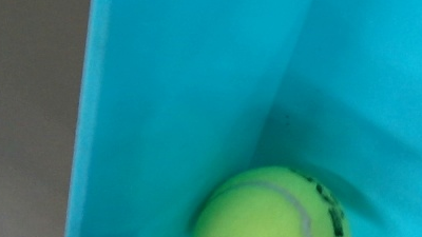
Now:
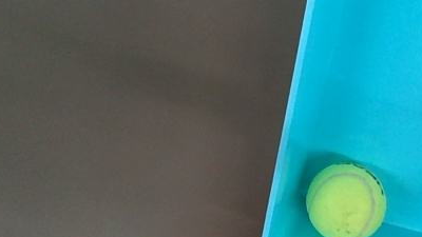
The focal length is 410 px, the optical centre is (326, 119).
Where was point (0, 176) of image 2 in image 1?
out of view
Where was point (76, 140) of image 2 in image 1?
out of view
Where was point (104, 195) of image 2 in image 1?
out of view
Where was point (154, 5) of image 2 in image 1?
out of view
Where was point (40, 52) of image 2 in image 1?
out of view
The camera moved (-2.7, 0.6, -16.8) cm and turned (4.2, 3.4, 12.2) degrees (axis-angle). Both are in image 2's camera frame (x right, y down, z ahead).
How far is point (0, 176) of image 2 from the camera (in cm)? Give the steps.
Same point in image 1: out of view, so can't triangulate
Depth by eye ≈ 42.9 cm
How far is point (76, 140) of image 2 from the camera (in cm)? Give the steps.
Same point in image 1: out of view, so can't triangulate
Depth by eye ≈ 39.8 cm
